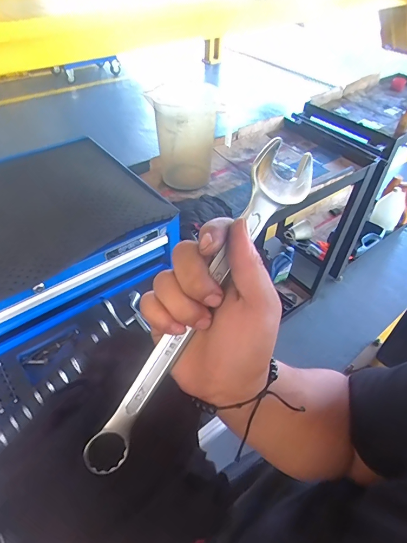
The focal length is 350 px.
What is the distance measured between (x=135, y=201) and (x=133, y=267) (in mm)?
158

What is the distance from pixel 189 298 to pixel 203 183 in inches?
36.84

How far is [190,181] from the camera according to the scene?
1086 millimetres

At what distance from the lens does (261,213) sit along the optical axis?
24.6 centimetres

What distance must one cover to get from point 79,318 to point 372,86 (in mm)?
1773

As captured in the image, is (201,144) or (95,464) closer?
(95,464)

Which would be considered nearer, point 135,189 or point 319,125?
point 135,189

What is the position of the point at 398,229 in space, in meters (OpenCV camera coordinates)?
(1.143, -0.246, 2.047)

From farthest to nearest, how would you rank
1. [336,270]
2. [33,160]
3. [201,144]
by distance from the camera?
[336,270], [201,144], [33,160]

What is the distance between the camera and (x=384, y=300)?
1881mm

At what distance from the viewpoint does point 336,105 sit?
1555mm

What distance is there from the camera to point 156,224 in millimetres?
760

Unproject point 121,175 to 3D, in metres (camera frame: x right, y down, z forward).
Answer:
(-0.206, -0.241, 0.878)

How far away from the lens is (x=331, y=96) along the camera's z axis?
1.560 metres

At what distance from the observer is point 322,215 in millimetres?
2256

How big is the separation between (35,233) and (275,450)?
61.9 centimetres

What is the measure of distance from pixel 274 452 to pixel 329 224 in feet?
6.488

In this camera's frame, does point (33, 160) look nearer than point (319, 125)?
Yes

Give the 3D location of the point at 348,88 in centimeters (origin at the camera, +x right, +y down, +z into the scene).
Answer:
(68.8, -86.8, 166.1)

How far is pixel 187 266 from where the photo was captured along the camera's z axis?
225mm

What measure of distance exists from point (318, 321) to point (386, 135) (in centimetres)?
90.6

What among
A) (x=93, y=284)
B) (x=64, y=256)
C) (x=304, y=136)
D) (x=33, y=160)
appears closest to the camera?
(x=64, y=256)

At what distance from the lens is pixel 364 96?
65.42 inches
